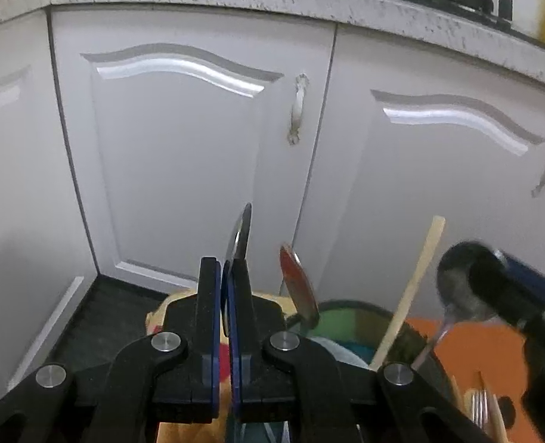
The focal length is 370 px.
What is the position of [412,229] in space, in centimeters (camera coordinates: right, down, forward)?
(25.1, 1.9, 62.3)

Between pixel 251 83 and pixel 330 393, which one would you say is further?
pixel 251 83

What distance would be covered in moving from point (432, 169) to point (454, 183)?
0.05m

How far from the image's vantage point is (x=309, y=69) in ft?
1.54

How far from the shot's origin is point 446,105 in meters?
0.47

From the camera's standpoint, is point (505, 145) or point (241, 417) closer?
point (241, 417)

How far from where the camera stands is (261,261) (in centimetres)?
73.2

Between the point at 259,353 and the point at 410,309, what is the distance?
0.77 metres

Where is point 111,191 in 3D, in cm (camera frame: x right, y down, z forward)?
(-31.6, -5.6, 67.5)

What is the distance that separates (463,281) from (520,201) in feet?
1.76

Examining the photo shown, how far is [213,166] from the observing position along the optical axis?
0.60 m

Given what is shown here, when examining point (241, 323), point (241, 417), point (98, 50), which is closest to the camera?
point (241, 417)

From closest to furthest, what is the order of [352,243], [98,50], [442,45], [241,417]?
1. [241,417]
2. [442,45]
3. [98,50]
4. [352,243]

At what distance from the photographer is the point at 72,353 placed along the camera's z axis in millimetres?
731

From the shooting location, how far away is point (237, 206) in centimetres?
64.7

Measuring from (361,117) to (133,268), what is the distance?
61.6 centimetres

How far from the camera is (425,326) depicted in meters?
0.35

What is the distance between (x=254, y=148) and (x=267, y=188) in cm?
7.8

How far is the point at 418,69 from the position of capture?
0.45 meters

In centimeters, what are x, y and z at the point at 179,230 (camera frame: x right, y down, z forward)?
(-18.4, 1.9, 71.3)

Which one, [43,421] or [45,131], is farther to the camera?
[45,131]

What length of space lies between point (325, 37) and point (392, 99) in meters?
0.13

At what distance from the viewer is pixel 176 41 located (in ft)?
1.52
